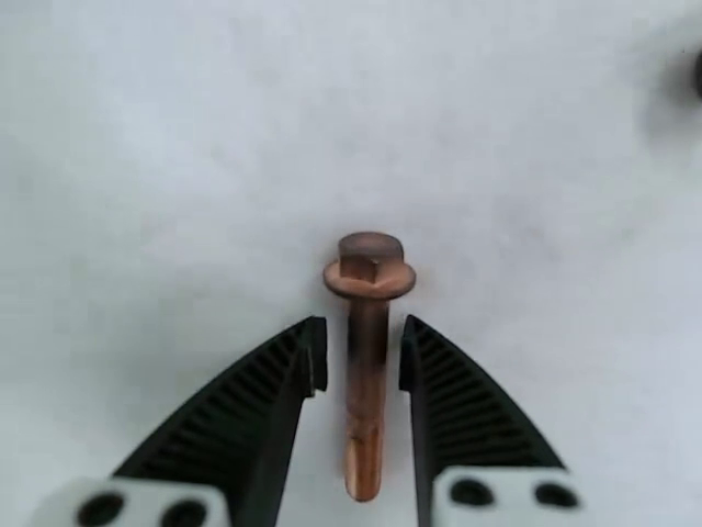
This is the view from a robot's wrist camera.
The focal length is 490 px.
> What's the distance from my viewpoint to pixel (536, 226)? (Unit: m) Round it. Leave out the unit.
0.12
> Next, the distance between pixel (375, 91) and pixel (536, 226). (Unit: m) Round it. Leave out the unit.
0.05
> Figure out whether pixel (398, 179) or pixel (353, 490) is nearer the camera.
pixel (398, 179)
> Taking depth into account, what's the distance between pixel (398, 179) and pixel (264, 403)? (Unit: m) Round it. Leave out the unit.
0.06
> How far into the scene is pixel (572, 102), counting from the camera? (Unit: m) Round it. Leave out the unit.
0.11
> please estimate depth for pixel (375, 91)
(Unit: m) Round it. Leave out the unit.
0.11
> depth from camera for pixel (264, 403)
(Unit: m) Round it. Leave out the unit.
0.10
